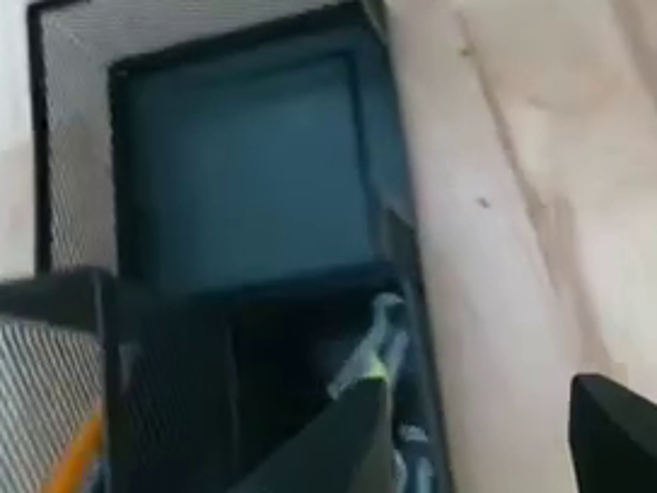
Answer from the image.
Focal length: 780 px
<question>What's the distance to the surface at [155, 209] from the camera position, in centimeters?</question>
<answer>27.9 cm</answer>
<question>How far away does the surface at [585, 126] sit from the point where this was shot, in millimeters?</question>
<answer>239 mm</answer>
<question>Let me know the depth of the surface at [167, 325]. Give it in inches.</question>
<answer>7.5 in</answer>
